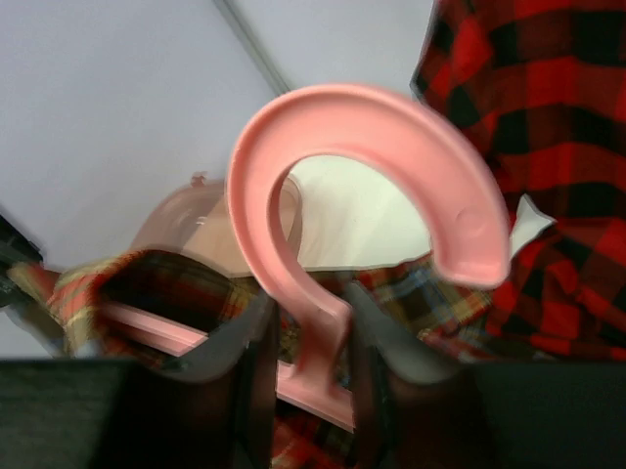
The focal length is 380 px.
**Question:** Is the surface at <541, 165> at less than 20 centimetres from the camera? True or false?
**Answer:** False.

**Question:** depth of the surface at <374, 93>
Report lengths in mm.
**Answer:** The camera is 85 millimetres from the surface at <374, 93>.

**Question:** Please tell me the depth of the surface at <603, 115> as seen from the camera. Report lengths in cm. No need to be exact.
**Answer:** Somewhere near 30 centimetres.

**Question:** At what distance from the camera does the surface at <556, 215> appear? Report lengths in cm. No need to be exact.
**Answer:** The depth is 39 centimetres.

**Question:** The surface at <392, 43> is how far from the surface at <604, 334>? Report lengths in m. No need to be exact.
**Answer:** Just about 0.59 metres.

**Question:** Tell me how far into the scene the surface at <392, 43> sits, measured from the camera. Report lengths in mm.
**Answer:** It's 723 millimetres away.

